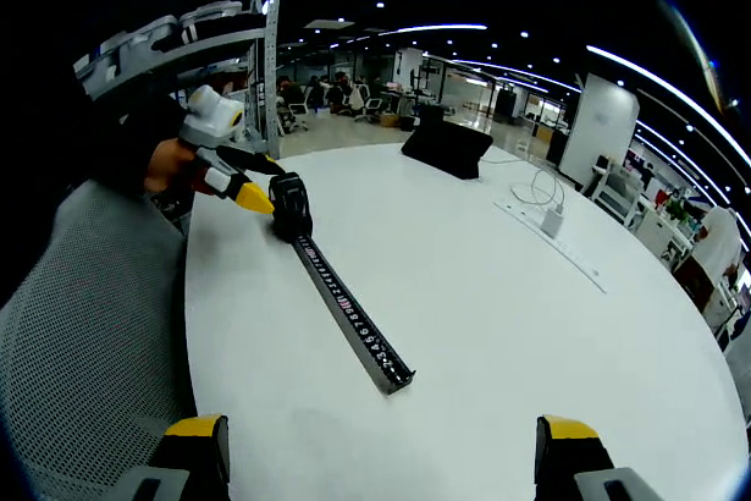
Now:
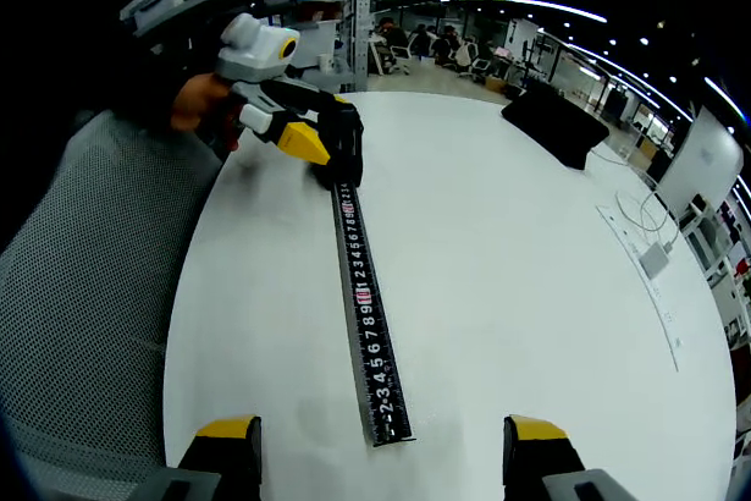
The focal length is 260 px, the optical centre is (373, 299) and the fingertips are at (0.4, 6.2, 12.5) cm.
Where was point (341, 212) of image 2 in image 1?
[306, 255]
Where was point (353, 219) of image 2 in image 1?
[317, 258]
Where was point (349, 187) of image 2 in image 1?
[305, 238]
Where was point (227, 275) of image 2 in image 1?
[228, 319]
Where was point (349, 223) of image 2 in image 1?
[315, 261]
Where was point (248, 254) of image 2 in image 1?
[240, 300]
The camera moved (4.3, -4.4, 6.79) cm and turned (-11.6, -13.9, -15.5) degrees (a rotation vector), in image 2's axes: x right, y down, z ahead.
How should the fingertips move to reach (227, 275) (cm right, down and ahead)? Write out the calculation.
Match in image 1: (228, 319)
Lens distortion: large, but it has little effect on this depth
Without the rotation = (228, 319) rotated by (11.6, 13.9, 15.5) degrees = (307, 239)
Disparity in x = 307 - 227 = 80 px
Pixels from centre = 307 - 373 = -66 px
Depth = (focal length × move right - pixels from centre × move ahead) / disparity = (260 × 4.3 - (-66) × 6.79) / 80 = (1118 - (-448.14)) / 80 = 1566.14 / 80 = 19.6 cm
Right of the camera ≈ -12.4 cm
Down from the camera ≈ -2.0 cm
From the fingertips = (right, down, depth) - fingertips = (-12.4, -2.0, 19.6) - (0.4, 6.2, 12.5) = (-12.8, -8.2, 7.1) cm
Would closing now pinch that exact spot? no
